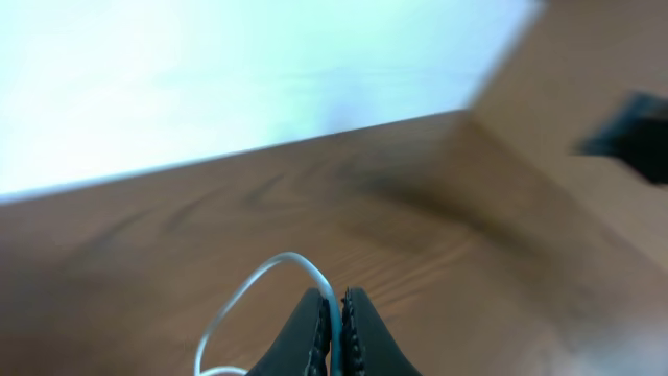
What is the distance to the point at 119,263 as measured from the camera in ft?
1.226

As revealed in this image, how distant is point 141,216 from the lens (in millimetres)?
424

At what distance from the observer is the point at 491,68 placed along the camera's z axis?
1.042 meters

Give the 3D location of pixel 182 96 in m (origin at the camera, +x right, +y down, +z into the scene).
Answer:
(-0.193, -0.115, 0.424)

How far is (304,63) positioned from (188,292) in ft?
1.190

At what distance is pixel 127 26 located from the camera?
0.331 m

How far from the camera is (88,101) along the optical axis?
0.355 m

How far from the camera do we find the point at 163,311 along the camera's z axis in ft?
1.167

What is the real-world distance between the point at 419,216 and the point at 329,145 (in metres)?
0.228

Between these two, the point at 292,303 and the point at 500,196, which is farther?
the point at 500,196

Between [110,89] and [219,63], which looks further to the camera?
[219,63]

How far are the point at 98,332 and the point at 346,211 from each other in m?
0.366

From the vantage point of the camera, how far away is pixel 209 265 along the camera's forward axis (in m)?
0.412

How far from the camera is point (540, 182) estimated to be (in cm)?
97.9

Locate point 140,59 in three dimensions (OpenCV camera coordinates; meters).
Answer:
(-0.209, -0.138, 0.360)

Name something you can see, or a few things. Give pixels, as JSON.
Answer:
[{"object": "white cord", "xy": [293, 257]}]

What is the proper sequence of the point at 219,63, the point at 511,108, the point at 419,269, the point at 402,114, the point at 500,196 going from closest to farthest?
the point at 219,63, the point at 419,269, the point at 500,196, the point at 402,114, the point at 511,108

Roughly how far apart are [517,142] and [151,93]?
1.016 m
